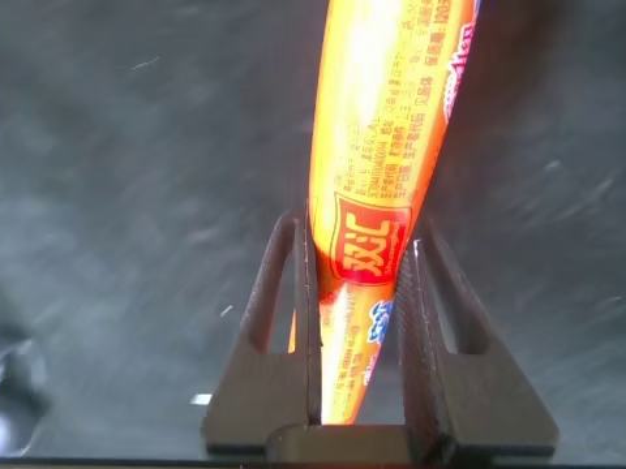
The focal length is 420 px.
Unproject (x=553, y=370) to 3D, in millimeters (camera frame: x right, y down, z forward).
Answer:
(110, 62, 190)

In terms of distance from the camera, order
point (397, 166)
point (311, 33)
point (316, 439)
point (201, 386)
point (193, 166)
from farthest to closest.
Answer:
point (201, 386) > point (193, 166) > point (311, 33) > point (397, 166) > point (316, 439)

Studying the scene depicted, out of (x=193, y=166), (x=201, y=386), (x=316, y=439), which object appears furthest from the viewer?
(x=201, y=386)

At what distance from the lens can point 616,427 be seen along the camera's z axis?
0.20m

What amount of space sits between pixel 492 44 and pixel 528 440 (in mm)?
102

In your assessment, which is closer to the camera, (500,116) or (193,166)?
(500,116)

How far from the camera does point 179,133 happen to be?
158mm

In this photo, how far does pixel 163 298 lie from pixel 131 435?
0.574 feet

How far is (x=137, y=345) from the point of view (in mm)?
249

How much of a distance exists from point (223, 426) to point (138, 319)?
0.18 m

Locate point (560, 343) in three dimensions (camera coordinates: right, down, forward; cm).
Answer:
(10.7, 4.7, 17.9)

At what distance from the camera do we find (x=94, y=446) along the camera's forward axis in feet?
1.17

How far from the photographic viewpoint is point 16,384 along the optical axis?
1.032ft

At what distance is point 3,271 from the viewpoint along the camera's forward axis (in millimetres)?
233

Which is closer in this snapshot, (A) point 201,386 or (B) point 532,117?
(B) point 532,117

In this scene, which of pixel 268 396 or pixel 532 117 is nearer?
pixel 268 396

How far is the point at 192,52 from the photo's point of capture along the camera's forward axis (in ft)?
0.45

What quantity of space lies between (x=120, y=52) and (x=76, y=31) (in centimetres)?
1.6

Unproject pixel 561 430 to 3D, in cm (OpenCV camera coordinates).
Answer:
(12.8, 10.1, 21.3)

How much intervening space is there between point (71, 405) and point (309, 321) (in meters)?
0.31

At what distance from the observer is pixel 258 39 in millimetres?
131

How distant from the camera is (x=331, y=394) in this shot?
14.2 centimetres

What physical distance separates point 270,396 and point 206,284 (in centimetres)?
13.8
